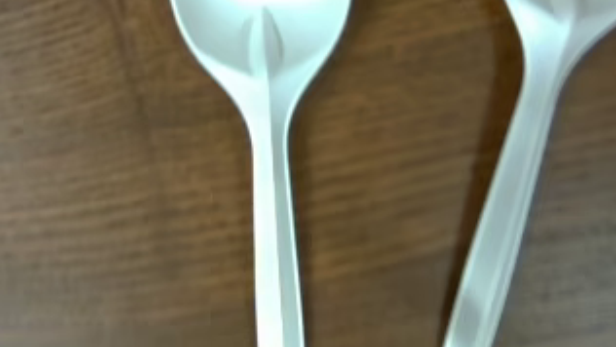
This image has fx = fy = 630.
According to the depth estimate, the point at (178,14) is 12.6 centimeters from the camera.
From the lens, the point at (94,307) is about 15.7 centimeters away.
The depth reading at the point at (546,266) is 16.1 centimeters.
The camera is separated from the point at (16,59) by 14.0 centimeters.
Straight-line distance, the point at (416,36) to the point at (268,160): 4.3 centimeters.
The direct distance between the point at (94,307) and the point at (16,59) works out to 6.4 centimeters.
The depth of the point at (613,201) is 15.6 centimeters.
